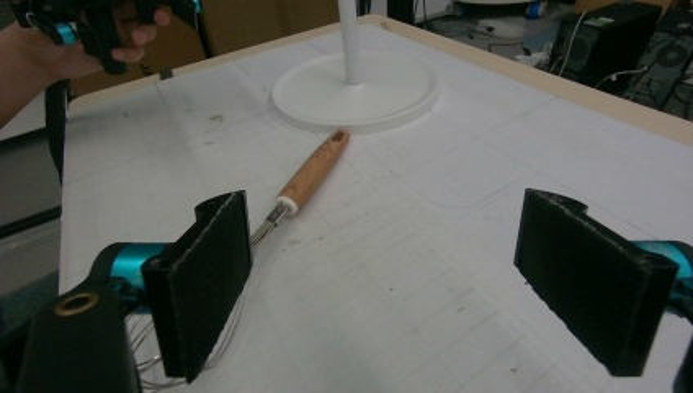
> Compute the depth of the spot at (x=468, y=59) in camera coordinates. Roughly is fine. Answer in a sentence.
From where the picture was taken, the spot at (x=468, y=59) is about 51 centimeters away.
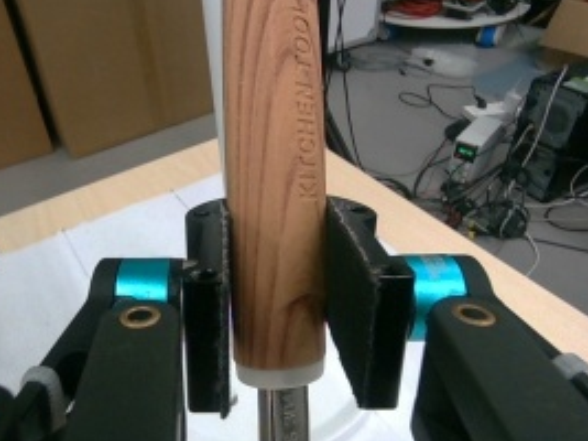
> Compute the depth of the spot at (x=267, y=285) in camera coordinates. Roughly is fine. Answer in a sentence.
From where the picture was taken, the spot at (x=267, y=285) is about 9 centimeters away.
